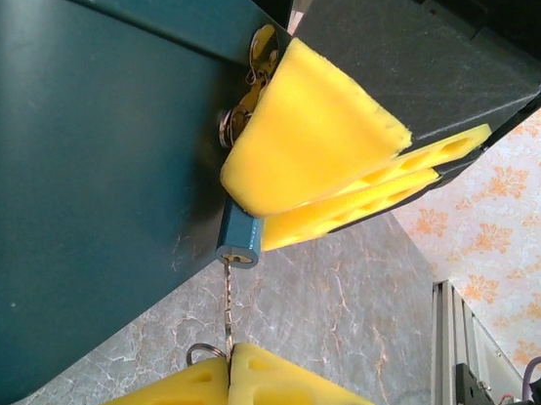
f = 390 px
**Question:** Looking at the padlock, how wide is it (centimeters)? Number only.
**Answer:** 1.1

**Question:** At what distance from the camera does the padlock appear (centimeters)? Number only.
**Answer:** 9.4

